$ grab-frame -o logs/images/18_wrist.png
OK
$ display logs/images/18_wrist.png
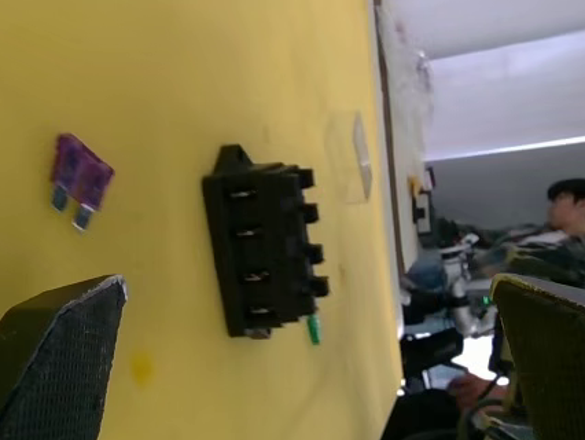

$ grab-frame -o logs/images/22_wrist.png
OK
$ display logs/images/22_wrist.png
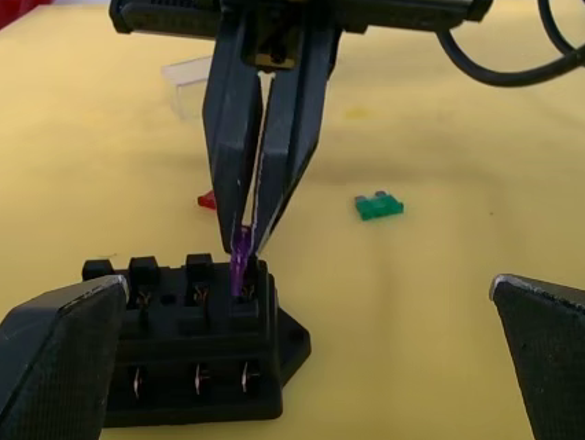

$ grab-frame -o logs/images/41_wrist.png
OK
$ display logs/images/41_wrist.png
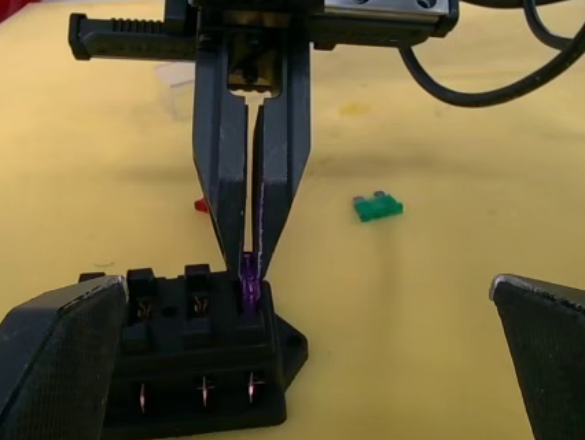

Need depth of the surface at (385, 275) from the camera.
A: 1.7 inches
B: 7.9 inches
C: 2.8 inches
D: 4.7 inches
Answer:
B
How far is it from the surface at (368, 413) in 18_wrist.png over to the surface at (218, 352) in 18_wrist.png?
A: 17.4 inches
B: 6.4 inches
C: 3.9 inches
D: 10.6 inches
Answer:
D
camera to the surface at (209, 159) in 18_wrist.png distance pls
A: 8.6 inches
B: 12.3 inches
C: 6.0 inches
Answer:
A
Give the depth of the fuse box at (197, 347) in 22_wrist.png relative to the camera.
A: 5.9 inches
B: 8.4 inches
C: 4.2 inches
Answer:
A
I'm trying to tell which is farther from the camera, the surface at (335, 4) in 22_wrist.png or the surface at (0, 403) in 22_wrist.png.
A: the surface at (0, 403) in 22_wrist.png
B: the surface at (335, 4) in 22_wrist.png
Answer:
B
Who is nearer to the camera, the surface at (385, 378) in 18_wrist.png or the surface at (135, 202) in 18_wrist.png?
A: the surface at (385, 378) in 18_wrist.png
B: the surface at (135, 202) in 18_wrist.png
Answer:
B
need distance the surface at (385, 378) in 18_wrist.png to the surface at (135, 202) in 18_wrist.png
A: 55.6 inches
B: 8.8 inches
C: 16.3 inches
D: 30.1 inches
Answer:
C
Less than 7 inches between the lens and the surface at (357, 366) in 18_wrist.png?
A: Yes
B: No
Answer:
B
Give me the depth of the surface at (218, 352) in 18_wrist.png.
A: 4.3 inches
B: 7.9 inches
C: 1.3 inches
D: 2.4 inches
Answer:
B
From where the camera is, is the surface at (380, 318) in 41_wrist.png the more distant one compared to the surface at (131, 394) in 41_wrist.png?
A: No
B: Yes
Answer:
B
